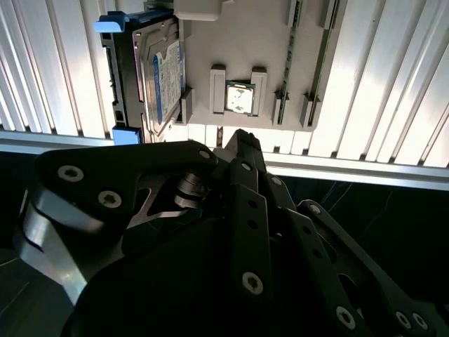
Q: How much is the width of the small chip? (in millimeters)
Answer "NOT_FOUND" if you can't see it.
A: 33 mm.
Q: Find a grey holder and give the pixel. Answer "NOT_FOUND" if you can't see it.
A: x=231, y=42
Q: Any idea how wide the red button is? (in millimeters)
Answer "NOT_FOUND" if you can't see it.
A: NOT_FOUND
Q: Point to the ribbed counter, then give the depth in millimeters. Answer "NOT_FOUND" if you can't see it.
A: x=393, y=84, 325 mm
